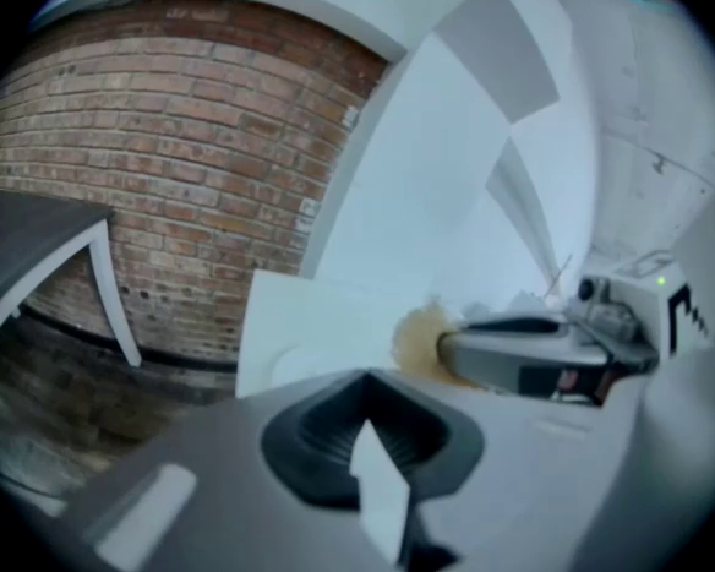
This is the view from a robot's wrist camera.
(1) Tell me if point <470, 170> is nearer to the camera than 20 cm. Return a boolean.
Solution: false
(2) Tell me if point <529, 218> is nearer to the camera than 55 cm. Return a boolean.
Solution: false
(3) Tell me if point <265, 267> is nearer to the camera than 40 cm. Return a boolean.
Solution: false
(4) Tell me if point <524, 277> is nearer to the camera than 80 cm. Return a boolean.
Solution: false
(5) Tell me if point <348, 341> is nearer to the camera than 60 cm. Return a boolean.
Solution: true
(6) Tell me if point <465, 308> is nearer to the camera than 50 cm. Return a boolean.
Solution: false
